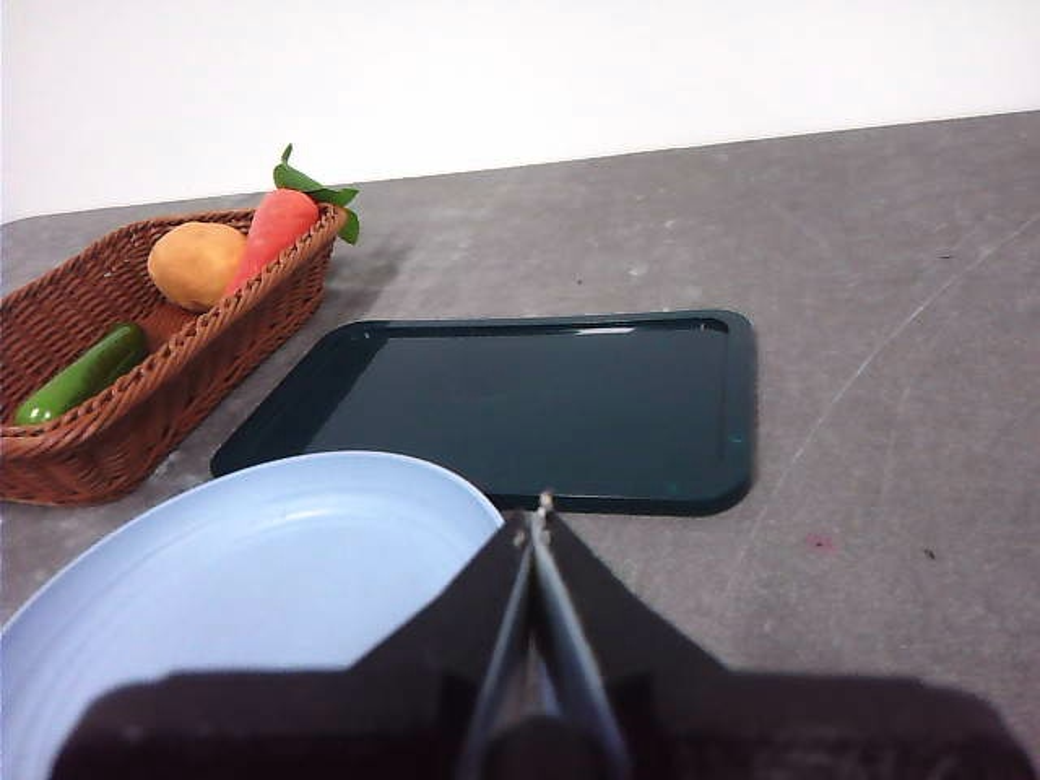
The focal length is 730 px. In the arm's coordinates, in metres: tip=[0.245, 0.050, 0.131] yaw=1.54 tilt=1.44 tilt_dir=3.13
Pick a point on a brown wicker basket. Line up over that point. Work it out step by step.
Brown wicker basket: pixel (99, 450)
Spot straight below the gripper: below the image
Gap right in the image ≈ -0.205 m
Gap up in the image ≈ 0.173 m
Image right, in the arm's axes = (cos(yaw), sin(yaw)) = (cos(1.54), sin(1.54)) = (0.031, 1.000)
Image up, in the arm's axes = (-sin(yaw), cos(yaw)) = (-1.000, 0.031)
Move = gap right · image right + gap up · image up = -0.205 · (0.031, 1.000) + 0.173 · (-1.000, 0.031) = (-0.179, -0.200) m
Target = tip + move = (0.245, 0.050) + (-0.179, -0.200) = (0.066, -0.150) m
Length of the move = √((-0.179)² + (-0.200)²) = 0.268 m
Lined up before moving (within 0.02 m)? 0.268 ≥ 0.02, so no
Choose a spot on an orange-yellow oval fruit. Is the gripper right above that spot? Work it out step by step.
Orange-yellow oval fruit: pixel (192, 260)
Spot straight below the gripper: below the image
Gap right in the image ≈ -0.234 m
Gap up in the image ≈ 0.366 m
Image right, in the arm's axes = (cos(yaw), sin(yaw)) = (cos(1.54), sin(1.54)) = (0.031, 1.000)
Image up, in the arm's axes = (-sin(yaw), cos(yaw)) = (-1.000, 0.031)
Move = gap right · image right + gap up · image up = -0.234 · (0.031, 1.000) + 0.366 · (-1.000, 0.031) = (-0.373, -0.223) m
Target = tip + move = (0.245, 0.050) + (-0.373, -0.223) = (-0.128, -0.173) m
Length of the move = √((-0.373)² + (-0.223)²) = 0.435 m
Lined up (within 0.02 m)? 0.435 ≥ 0.02, so no
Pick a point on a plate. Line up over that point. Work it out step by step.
Plate: pixel (290, 561)
Spot straight below the gripper: below the image
Gap right in the image ≈ -0.117 m
Gap up in the image ≈ 0.132 m
Image right, in the arm's axes = (cos(yaw), sin(yaw)) = (cos(1.54), sin(1.54)) = (0.031, 1.000)
Image up, in the arm's axes = (-sin(yaw), cos(yaw)) = (-1.000, 0.031)
Move = gap right · image right + gap up · image up = -0.117 · (0.031, 1.000) + 0.132 · (-1.000, 0.031) = (-0.136, -0.113) m
Target = tip + move = (0.245, 0.050) + (-0.136, -0.113) = (0.109, -0.063) m
Length of the move = √((-0.136)² + (-0.113)²) = 0.177 m
Lined up before moving (within 0.02 m)? 0.177 ≥ 0.02, so no
